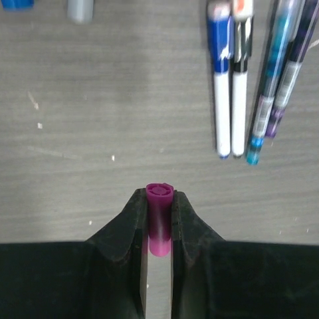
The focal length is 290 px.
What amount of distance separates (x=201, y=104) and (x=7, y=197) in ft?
0.54

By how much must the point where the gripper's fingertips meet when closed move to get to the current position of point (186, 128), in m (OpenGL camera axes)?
(0.021, 0.042, -0.062)

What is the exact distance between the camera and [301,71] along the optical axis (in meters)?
0.20

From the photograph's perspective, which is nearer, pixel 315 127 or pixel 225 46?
pixel 225 46

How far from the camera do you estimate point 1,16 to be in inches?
5.94

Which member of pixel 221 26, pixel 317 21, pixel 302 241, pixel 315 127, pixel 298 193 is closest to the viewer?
pixel 221 26

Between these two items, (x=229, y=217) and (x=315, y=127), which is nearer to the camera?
(x=315, y=127)

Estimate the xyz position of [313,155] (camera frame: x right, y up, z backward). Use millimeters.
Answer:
(136, 4, -250)

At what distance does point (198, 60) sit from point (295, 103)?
87 mm

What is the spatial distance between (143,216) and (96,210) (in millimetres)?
149

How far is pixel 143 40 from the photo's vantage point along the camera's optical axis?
17.0 centimetres

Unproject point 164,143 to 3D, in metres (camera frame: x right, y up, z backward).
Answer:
(0.004, 0.012, -0.217)

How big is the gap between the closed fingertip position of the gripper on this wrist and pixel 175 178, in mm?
91

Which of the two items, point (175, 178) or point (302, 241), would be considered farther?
point (302, 241)

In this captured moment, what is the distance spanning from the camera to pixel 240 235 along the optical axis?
1.001ft

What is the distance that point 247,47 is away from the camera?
6.64 inches

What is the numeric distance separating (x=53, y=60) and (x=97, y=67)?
2.6 cm

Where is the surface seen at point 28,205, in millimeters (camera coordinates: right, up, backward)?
(-105, -37, -231)

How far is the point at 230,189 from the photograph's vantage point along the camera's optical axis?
259 millimetres

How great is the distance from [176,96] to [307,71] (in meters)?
0.10

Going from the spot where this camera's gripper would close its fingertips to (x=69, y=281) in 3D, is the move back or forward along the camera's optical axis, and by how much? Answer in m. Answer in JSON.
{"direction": "back", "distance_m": 0.111}

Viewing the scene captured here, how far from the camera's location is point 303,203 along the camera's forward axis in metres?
0.29

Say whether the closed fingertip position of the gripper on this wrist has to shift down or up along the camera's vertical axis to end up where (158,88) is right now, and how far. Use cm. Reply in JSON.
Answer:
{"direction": "up", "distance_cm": 6.6}

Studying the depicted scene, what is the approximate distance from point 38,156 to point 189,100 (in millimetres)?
114

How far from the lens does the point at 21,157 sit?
204 millimetres

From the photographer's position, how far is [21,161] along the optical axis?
0.675 feet

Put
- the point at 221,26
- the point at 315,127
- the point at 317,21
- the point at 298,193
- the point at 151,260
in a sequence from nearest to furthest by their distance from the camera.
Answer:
the point at 221,26 < the point at 317,21 < the point at 315,127 < the point at 298,193 < the point at 151,260
